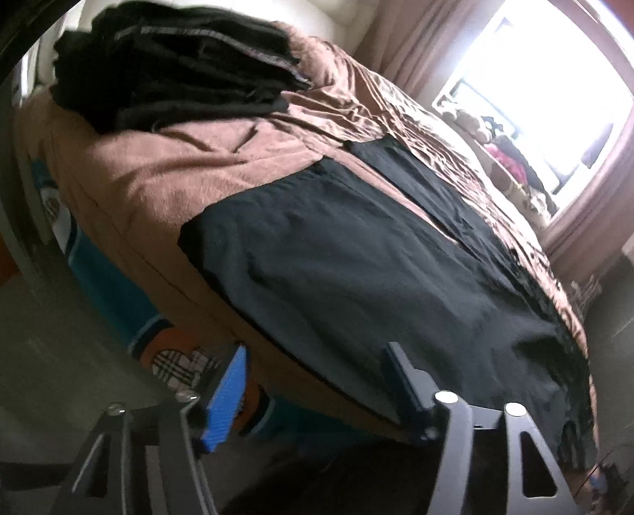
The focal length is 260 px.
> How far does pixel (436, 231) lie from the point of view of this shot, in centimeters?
29.6 centimeters.
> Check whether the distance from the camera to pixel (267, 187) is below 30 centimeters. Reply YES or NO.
YES.
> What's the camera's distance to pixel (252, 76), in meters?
0.227 meters.
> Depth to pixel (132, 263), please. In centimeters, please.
14.0 centimeters.
